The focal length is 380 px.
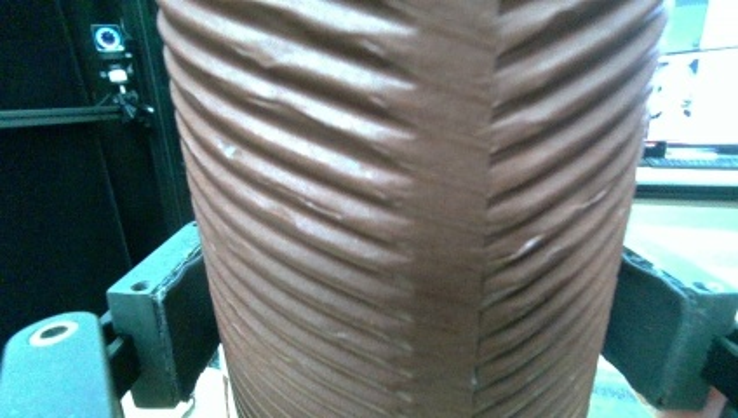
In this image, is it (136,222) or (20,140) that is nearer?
(20,140)

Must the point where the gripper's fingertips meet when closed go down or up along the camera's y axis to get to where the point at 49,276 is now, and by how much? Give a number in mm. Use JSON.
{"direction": "down", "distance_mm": 177}

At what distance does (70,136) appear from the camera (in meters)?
1.033

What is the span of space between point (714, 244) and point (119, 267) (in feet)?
6.296

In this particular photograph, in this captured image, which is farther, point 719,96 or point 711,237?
point 719,96

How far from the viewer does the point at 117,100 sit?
1116mm

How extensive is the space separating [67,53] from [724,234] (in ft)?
6.688

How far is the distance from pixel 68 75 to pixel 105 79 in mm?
85

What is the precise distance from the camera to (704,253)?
4.039 feet

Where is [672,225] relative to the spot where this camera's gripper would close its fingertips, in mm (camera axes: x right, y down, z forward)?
(1009, 50, 1140)

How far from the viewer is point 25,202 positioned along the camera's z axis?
95.9 cm

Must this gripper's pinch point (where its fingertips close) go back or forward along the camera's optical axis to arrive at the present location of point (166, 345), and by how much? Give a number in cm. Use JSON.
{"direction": "back", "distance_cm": 4.4}

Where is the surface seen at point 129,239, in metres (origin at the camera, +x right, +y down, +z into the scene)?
(-0.776, 0.101, 1.226)

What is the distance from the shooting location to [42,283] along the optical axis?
3.308 ft

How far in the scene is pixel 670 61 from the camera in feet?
4.826

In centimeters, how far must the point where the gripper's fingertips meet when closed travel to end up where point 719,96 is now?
190.1

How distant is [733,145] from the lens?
1412mm

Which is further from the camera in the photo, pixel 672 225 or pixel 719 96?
pixel 719 96

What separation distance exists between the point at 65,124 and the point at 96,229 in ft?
1.022

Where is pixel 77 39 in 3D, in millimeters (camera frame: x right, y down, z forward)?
(-811, -473, 1049)

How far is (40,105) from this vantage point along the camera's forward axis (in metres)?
0.967

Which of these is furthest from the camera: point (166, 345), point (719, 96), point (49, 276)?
point (719, 96)

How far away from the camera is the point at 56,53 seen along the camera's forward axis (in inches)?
39.84

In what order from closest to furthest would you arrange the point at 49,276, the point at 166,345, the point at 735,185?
1. the point at 166,345
2. the point at 735,185
3. the point at 49,276

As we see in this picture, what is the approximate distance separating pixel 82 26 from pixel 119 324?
4.404ft

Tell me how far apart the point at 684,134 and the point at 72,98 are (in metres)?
2.117

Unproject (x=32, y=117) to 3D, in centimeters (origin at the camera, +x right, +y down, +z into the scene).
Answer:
(-82.8, -22.4, 92.7)
